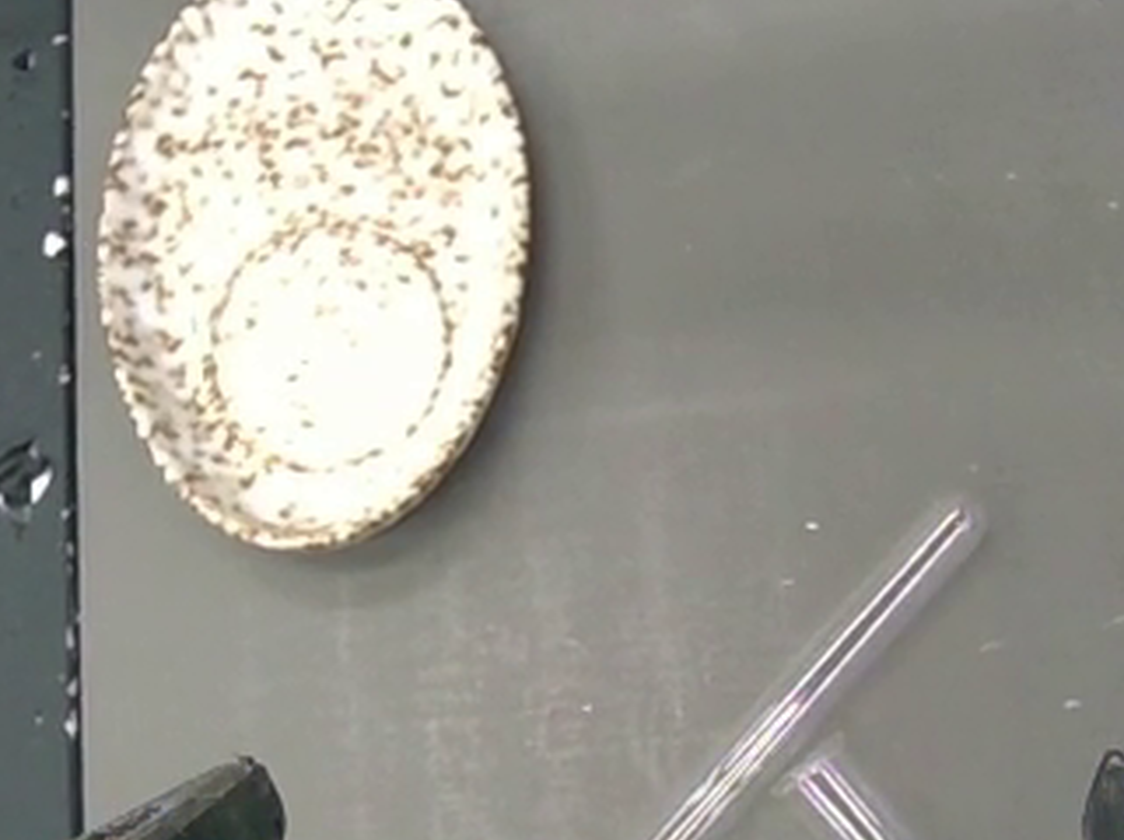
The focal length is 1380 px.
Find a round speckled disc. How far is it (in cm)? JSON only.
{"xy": [313, 218], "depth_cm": 36.5}
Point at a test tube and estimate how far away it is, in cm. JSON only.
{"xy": [943, 537], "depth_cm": 34.9}
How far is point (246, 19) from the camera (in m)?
0.375
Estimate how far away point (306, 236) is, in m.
0.364
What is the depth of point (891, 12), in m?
0.373
